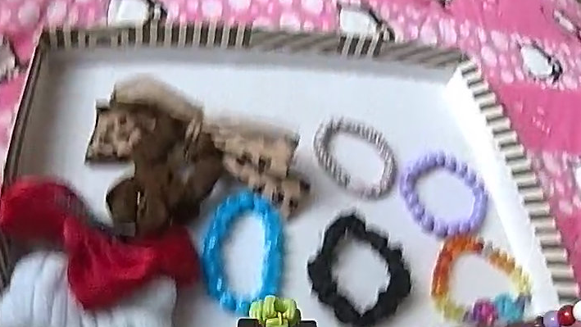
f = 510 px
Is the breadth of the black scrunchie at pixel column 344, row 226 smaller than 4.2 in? Yep
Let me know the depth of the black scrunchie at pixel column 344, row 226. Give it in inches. Roughly 11.5 in
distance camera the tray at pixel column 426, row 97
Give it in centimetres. Roughly 38.5 cm
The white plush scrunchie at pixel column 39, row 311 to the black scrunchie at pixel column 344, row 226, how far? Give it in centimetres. Roughly 17.3 cm
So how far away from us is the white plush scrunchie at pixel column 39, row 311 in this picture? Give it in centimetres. Roughly 19.9 cm
